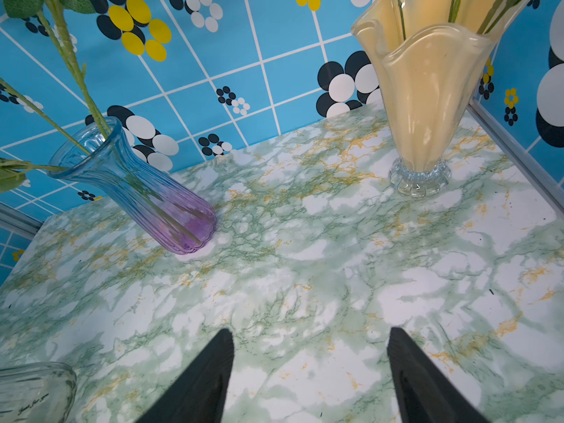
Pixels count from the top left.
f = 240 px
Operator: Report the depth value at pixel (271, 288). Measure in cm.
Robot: 36 centimetres.
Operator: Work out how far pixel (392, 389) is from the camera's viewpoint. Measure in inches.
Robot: 10 inches.
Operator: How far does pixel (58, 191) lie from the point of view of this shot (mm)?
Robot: 689 millimetres.
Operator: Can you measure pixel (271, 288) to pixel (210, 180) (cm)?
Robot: 31 centimetres.
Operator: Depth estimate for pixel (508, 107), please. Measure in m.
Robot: 0.39 metres.
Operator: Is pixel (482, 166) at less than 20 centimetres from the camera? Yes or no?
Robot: No.
